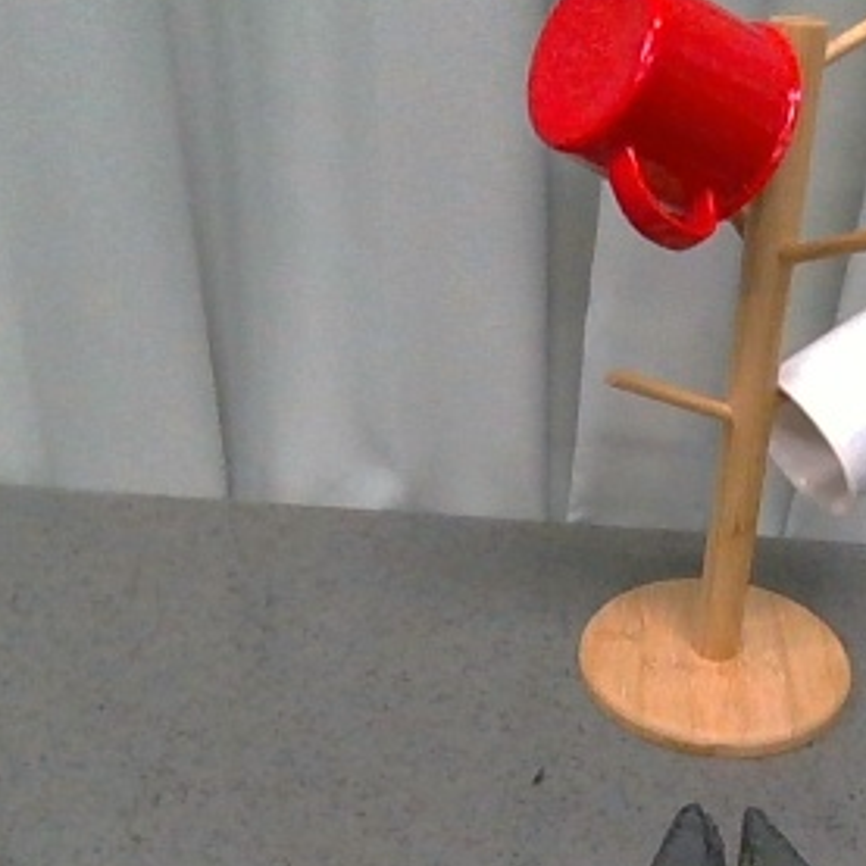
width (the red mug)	9.1 cm.
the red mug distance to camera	39.7 cm.
